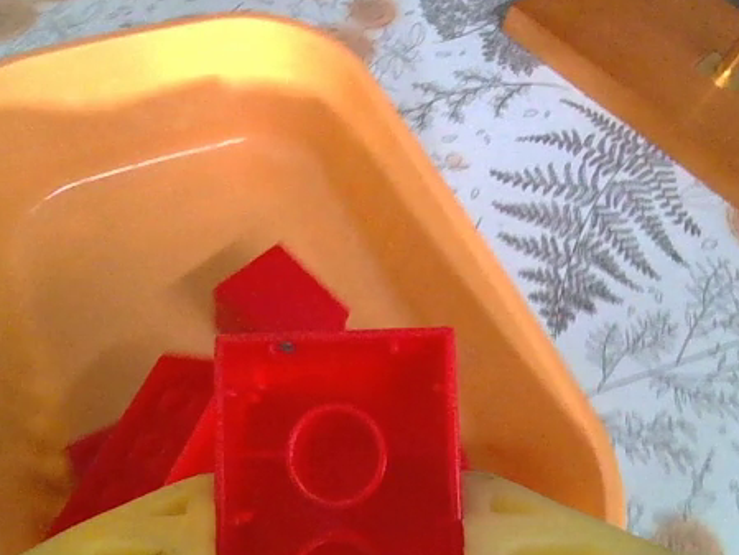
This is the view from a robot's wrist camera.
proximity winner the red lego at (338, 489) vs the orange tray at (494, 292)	The red lego
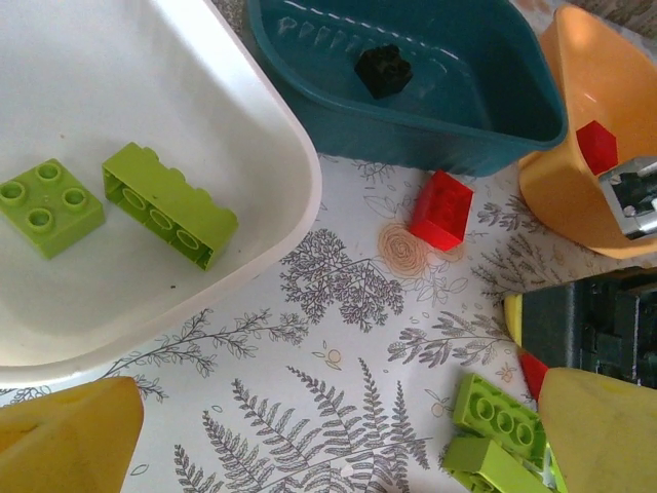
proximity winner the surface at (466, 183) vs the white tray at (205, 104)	The white tray at (205, 104)
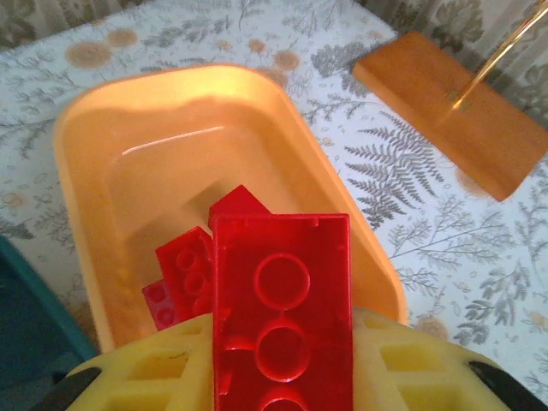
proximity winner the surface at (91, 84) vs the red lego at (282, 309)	The red lego at (282, 309)
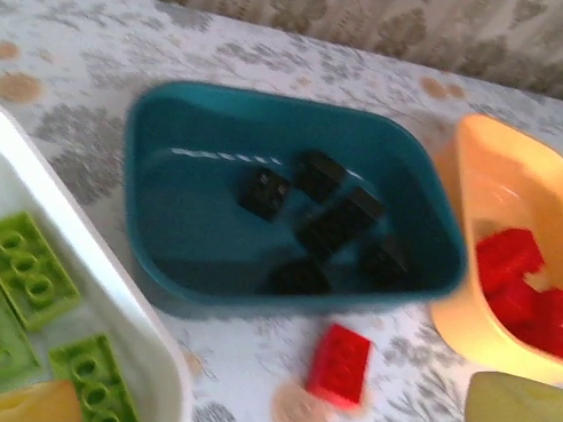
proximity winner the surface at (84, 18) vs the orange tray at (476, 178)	The surface at (84, 18)
